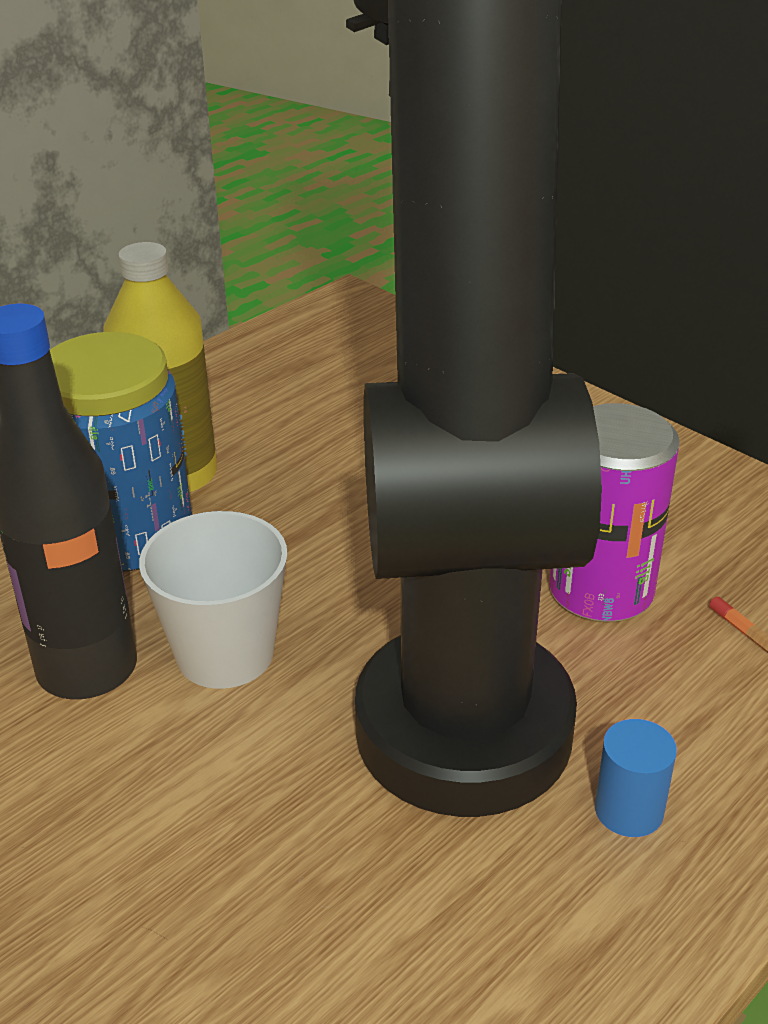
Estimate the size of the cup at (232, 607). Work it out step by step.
True span ≈ 10.1 cm
Opposite edges: (195, 514), (259, 674)
Span in the image = √((259 - 195)² + (674 - 514)²) = 172 px
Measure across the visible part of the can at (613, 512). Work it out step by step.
True span ≈ 13.2 cm
Opposite edges: (596, 620), (632, 405)
Span in the image = √((632 - 596)² + (620 - 405)²) = 218 px
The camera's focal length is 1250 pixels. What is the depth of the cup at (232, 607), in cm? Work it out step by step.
Depth = focal length × true span / span in the image = 1250 × 10.1 / 172 = 73.4 cm
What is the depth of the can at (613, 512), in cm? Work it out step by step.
Depth = focal length × true span / span in the image = 1250 × 13.2 / 218 = 75.7 cm
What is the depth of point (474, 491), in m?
0.541
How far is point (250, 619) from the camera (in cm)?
68.9
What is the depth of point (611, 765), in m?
0.618
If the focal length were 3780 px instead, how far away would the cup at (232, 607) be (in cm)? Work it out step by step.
Depth = focal length × true span / span in the image = 3780 × 10.1 / 172 = 222.0 cm
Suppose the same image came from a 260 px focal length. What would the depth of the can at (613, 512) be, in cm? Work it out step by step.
Depth = focal length × true span / span in the image = 260 × 13.2 / 218 = 15.7 cm
